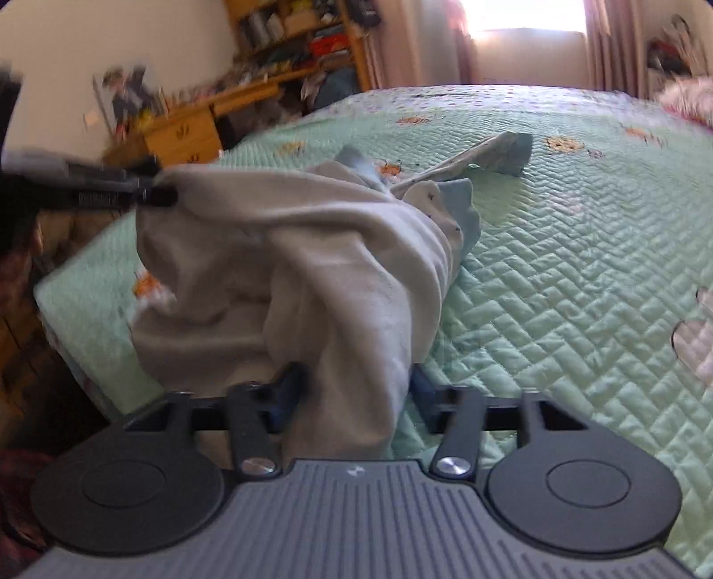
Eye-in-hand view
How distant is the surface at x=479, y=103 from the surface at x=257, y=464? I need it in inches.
Roughly 45.4 in in a straight line.

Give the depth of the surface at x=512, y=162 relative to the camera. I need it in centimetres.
It's 39.4 cm away.

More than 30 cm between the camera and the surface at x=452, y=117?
Yes

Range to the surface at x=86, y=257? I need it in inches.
Its depth is about 21.4 in.

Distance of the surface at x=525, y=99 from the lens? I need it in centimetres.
Estimated at 91.0 cm.

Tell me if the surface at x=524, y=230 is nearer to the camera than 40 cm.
Yes

